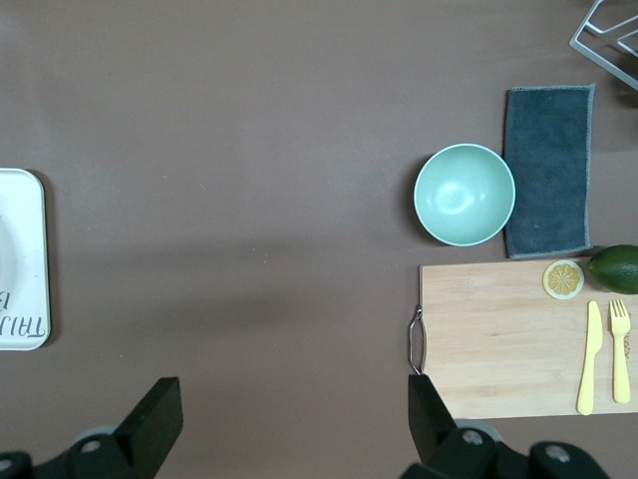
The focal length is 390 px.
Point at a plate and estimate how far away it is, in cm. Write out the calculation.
Location: (25, 323)
Edge pixels: (24, 171), (24, 349)
Size in pixels = 349 − 171 = 178 px
Actual size ≈ 26.3 cm
Distance = focal length × actual size / size in pixels = 390 × 26.3 / 178 = 57.6 cm
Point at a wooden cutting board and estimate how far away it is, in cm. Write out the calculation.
Location: (505, 343)
Edge pixels: (527, 261), (533, 415)
Size in pixels = √((533 − 527)² + (415 − 261)²) = 154 px
Actual size ≈ 23.5 cm
Distance = focal length × actual size / size in pixels = 390 × 23.5 / 154 = 59.5 cm
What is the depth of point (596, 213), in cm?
55.6
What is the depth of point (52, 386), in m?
0.579
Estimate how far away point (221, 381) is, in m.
0.580
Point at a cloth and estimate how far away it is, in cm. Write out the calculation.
Location: (548, 119)
Edge pixels: (545, 255), (550, 86)
Size in pixels = √((550 − 545)² + (255 − 86)²) = 169 px
Actual size ≈ 24.0 cm
Distance = focal length × actual size / size in pixels = 390 × 24.0 / 169 = 55.4 cm
